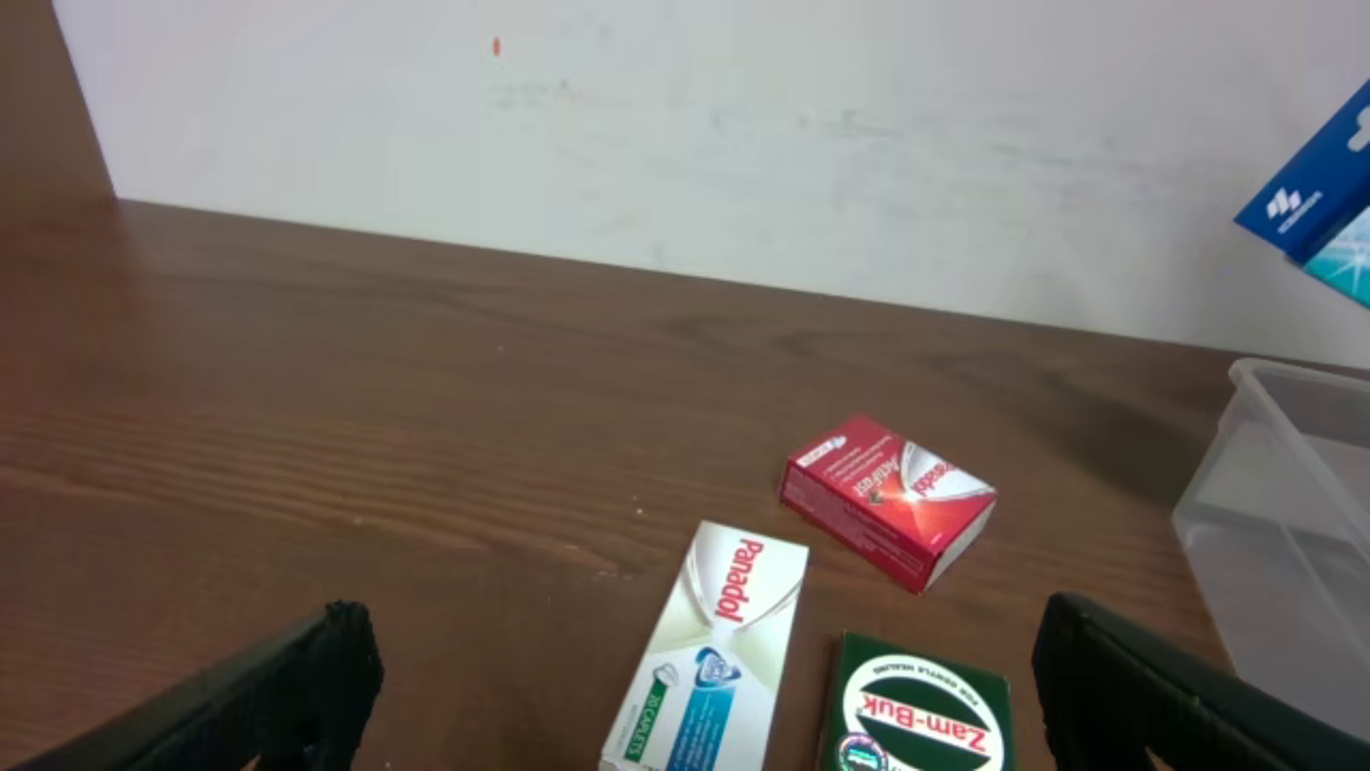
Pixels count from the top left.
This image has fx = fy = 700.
From the camera's point of view, which is nearer: the white Panadol box seen at (692, 727) or the container seen at (1272, 517)? Use a full sentence. Of the white Panadol box seen at (692, 727) and the container seen at (1272, 517), the one in front from the camera's view is the white Panadol box.
Is the red Panadol box seen at (868, 482)'s width under 5 centimetres? No.
Find the distance between the small dark green cardboard box seen at (921, 718) and the camera. Use a full sentence. The picture puts the small dark green cardboard box seen at (921, 718) at a depth of 24.5 centimetres.
